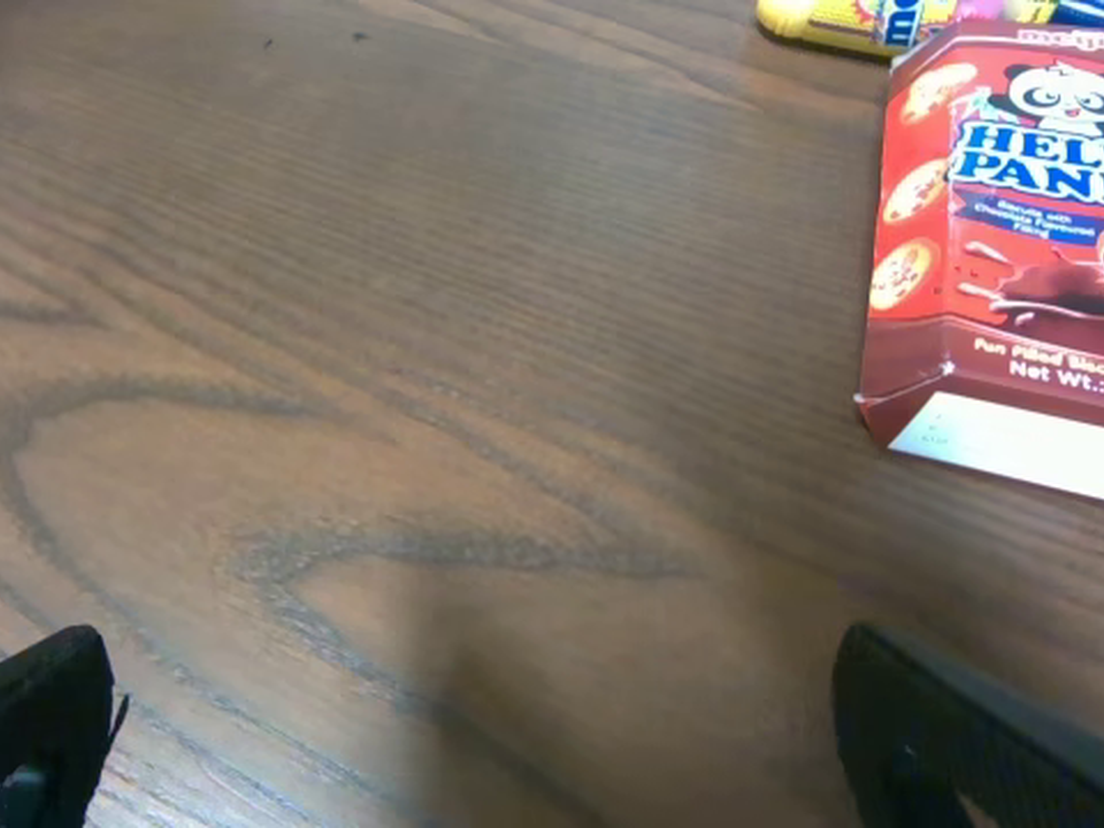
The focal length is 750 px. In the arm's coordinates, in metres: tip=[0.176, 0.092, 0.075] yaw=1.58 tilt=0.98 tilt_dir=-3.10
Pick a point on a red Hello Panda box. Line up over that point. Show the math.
Red Hello Panda box: at (1033, 346)
Where the gripper would land: (480, 767)
Gap right in the image ≈ 0.130 m
Gap up in the image ≈ 0.084 m
Image right, in the arm's axes = (cos(yaw), sin(yaw)) = (cos(1.58), sin(1.58)) = (-0.009, 1.000)
Image up, in the arm's axes = (-sin(yaw), cos(yaw)) = (-1.000, -0.009)
Move = gap right · image right + gap up · image up = 0.130 · (-0.009, 1.000) + 0.084 · (-1.000, -0.009) = (-0.085, 0.129) m
Target = tip + move = (0.176, 0.092) + (-0.085, 0.129) = (0.091, 0.221) m
Length of the move = √((-0.085)² + 0.129²) = 0.154 m
Lined up already (within 0.02 m)? 0.154 ≥ 0.02, so no
